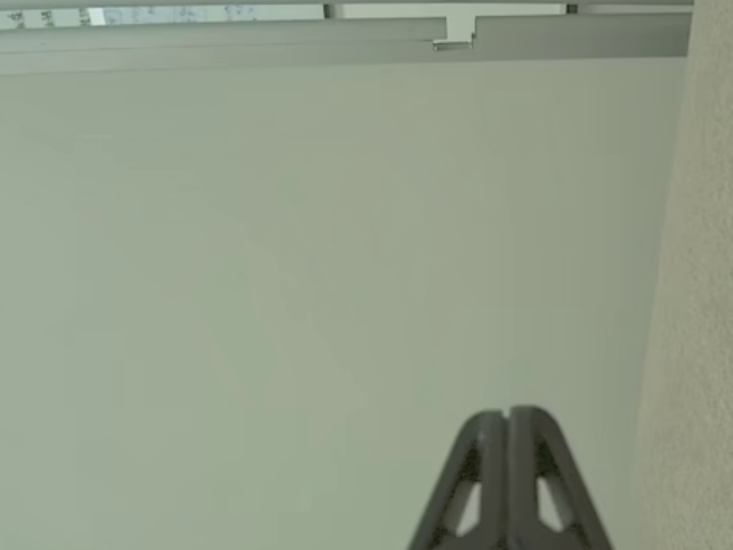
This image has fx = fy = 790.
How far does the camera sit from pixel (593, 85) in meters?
0.728 metres

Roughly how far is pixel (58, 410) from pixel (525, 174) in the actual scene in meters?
0.582 metres

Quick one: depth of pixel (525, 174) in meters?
0.771 metres

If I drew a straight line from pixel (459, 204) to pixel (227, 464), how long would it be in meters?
0.424 metres

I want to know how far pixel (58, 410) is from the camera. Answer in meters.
0.925 metres

